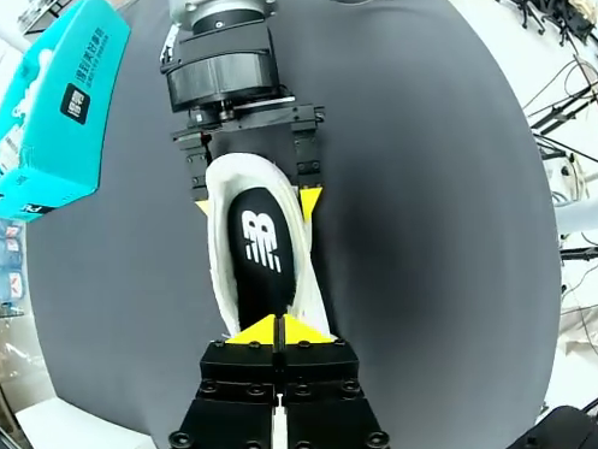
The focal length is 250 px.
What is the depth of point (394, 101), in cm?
26.9
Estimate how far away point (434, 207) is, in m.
0.246
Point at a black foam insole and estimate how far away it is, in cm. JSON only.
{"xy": [260, 236], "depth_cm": 22.6}
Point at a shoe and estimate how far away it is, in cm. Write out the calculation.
Pixel: (262, 273)
Edges: (209, 259), (308, 238)
Span in pixels = sqrt((308 - 209)**2 + (259 - 238)**2) = 101 px
Actual span ~ 8.3 cm
Depth = focal length * actual span / span in pixels = 250 * 8.3 / 101 = 20.5 cm
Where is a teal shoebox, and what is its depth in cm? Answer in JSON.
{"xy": [86, 81], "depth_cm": 27.4}
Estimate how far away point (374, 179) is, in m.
0.260
